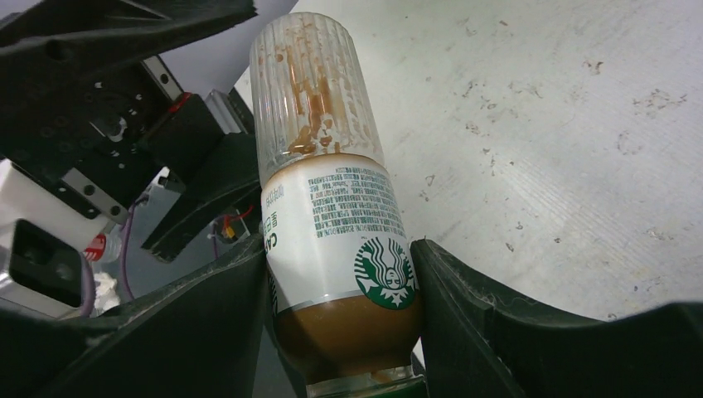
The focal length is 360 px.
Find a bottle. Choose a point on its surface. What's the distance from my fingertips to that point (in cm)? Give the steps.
Where the fingertips would meet: pixel (341, 242), depth ~ 14.9 cm
Bottle: pixel (342, 279), depth ~ 10.4 cm
Ahead = object depth - fingertip depth = 10.4 - 14.9 = -4.5 cm
Right of the fingertips ~ 0.1 cm
Down from the fingertips ~ 0.5 cm
Total distance = sqrt(ahead**2 + right**2 + down**2) = sqrt((-4.5)**2 + 0.1**2 + 0.5**2) = 4.5 cm
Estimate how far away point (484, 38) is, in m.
0.451
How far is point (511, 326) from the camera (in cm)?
6.1
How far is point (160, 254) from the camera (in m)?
0.222
